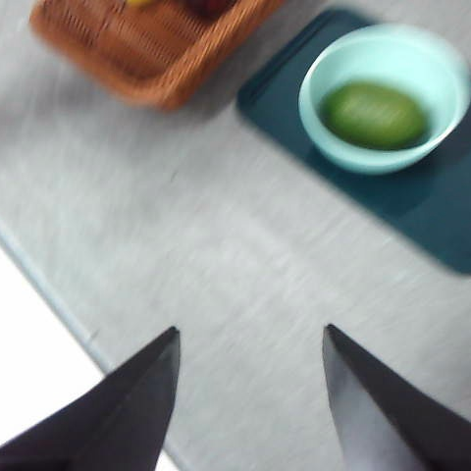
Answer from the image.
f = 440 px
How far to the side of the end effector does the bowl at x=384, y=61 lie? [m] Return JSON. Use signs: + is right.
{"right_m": 0.112}
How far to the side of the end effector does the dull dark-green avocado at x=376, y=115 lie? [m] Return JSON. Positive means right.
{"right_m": 0.098}
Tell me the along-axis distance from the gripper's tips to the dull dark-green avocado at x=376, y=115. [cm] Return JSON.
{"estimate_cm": 25.0}
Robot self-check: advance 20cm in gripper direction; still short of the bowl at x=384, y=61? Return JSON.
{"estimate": true}
